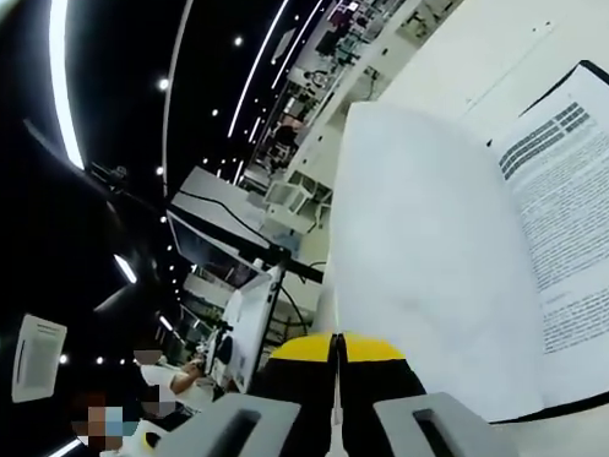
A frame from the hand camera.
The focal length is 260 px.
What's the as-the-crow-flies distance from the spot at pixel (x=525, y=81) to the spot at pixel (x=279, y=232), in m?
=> 4.272 m
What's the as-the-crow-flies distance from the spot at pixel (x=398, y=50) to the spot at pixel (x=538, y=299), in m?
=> 2.255 m
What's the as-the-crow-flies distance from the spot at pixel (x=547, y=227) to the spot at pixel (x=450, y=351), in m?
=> 0.146 m
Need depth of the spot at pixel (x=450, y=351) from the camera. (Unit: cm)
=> 19.8 cm
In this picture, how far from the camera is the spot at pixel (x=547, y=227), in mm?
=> 145 mm
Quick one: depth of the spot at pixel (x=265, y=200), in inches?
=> 139.5 in
